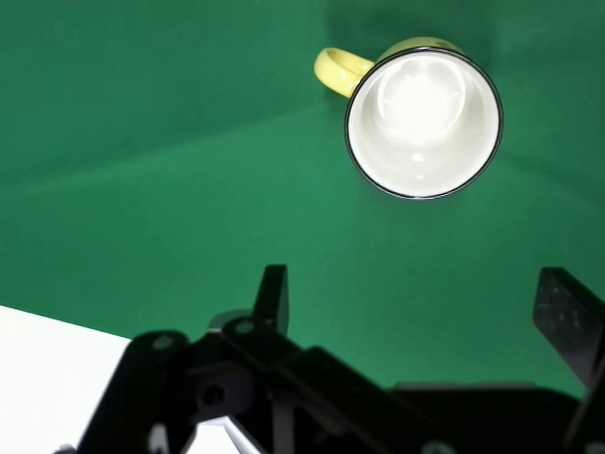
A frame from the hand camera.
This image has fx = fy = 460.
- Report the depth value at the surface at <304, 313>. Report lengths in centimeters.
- 49.3 cm.
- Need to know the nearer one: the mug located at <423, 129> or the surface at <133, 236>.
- The mug located at <423, 129>.
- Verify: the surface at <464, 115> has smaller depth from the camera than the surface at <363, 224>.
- Yes.
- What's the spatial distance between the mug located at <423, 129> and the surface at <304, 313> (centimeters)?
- 23.8 cm.
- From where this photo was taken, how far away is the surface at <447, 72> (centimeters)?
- 32.4 cm.
